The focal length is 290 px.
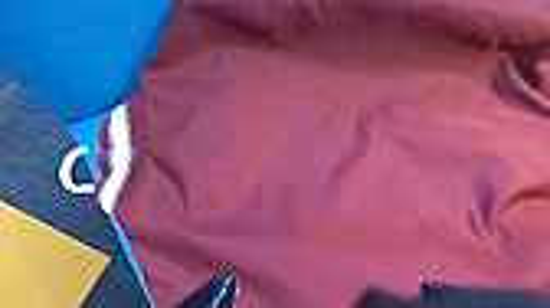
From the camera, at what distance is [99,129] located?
16.90 inches

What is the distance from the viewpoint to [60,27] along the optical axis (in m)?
0.328

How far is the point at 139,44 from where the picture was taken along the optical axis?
400 millimetres

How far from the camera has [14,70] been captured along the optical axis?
1.148 ft

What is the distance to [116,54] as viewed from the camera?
0.390m

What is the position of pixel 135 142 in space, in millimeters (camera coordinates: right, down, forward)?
(-190, -27, 411)

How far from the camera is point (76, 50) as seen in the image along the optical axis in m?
0.358

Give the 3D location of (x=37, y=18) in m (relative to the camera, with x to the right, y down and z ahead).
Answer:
(-0.247, -0.153, 0.308)

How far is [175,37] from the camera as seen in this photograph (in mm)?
412

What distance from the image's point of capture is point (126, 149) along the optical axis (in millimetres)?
409

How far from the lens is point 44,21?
1.029ft
